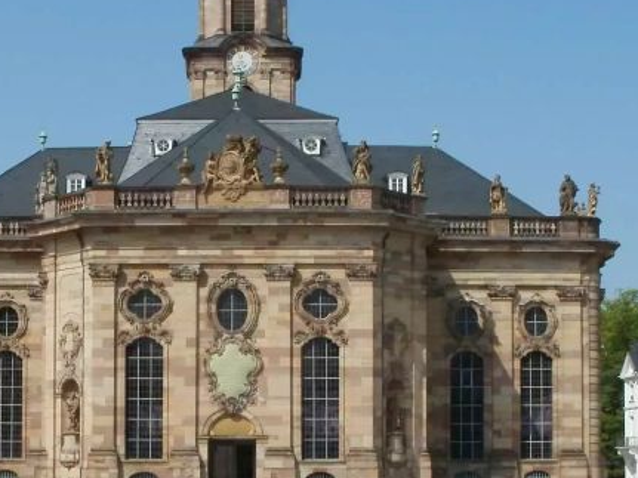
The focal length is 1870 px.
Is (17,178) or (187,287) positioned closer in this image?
(187,287)

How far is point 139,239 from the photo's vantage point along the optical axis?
192 feet

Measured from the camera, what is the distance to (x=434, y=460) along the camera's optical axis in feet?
209

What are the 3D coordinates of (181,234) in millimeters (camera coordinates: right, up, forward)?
(-4312, 140, 58512)

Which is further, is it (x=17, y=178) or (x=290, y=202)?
(x=17, y=178)

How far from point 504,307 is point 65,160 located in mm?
18239

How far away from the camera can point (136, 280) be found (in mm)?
58686

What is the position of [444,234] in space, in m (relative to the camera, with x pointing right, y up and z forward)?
(4.33, 0.15, 64.81)

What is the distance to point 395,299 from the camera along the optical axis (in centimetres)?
6049

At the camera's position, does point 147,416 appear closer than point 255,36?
Yes

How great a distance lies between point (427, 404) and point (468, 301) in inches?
170

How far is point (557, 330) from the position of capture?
6519 cm

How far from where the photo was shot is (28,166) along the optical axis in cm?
7146

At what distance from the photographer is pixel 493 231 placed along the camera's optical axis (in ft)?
214

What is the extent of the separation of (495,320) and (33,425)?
1637cm

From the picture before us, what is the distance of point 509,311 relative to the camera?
65048mm

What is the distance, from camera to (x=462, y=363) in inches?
2557

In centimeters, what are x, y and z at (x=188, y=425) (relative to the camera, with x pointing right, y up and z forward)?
(-404, -579, 5798)

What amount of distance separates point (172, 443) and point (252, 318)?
15.1 ft

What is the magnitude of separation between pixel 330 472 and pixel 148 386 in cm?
629

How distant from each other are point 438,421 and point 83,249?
13933 mm
